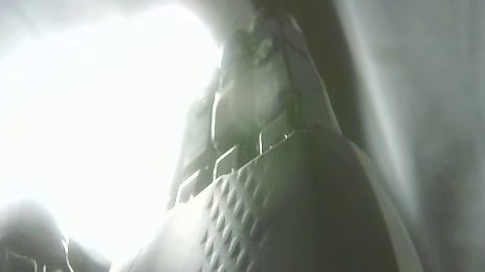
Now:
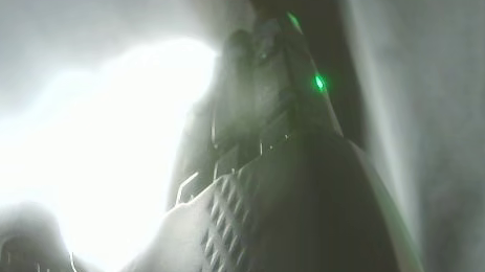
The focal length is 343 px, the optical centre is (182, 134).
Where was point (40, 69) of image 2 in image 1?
[16, 49]
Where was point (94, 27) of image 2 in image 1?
[67, 0]
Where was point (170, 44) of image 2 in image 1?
[146, 12]
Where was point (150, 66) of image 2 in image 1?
[127, 37]
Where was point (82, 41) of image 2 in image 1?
[55, 16]
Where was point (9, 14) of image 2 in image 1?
out of view
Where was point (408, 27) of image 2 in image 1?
out of view
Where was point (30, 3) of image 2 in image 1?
out of view
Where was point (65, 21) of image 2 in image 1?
out of view
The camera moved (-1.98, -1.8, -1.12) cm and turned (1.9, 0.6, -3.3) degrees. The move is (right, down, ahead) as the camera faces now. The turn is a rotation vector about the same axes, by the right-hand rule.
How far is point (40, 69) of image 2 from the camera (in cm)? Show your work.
Match in image 1: (16, 49)
Lens distortion: small
Corrected for the turn = (16, 49) rotated by (-1.9, -0.6, 3.3) degrees = (18, 51)
Shift in x = 18 − 40 = -22 px
Pixels from centre = 18 − 182 = -164 px
Depth = (focal length × move right − pixels from centre × move ahead) ÷ shift = (343 × (-1.98) − (-164) × (-1.12)) ÷ (-22) = (-679.14 − 183.68) ÷ (-22) = -862.82 ÷ (-22) = 39.2 cm
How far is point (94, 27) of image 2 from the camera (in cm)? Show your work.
Match in image 1: (67, 0)
Lens distortion: small
Corrected for the turn = (67, 0) rotated by (-1.9, -0.6, 3.3) degrees = (72, 6)
Shift in x = 72 − 94 = -22 px
Pixels from centre = 72 − 182 = -110 px
Depth = (focal length × move right − pixels from centre × move ahead) ÷ shift = (343 × (-1.98) − (-110) × (-1.12)) ÷ (-22) = (-679.14 − 123.2) ÷ (-22) = -802.34 ÷ (-22) = 36.5 cm
